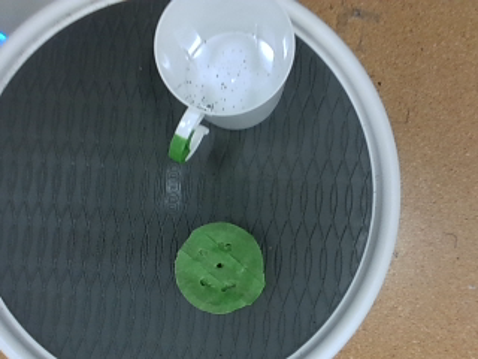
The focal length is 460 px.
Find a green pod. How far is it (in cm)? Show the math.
Position in the image: (221, 269)
Opposite edges: (220, 222), (220, 313)
Size in pixels = 313 - 222 = 91 px
Physical size ~ 5.2 cm
Distance = focal length * physical size / size in pixels = 460 * 5.2 / 91 = 26.3 cm
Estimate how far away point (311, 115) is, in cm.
31.4
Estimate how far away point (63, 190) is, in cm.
31.4
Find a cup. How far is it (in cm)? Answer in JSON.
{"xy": [227, 60], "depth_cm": 30.4}
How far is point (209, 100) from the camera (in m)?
0.303
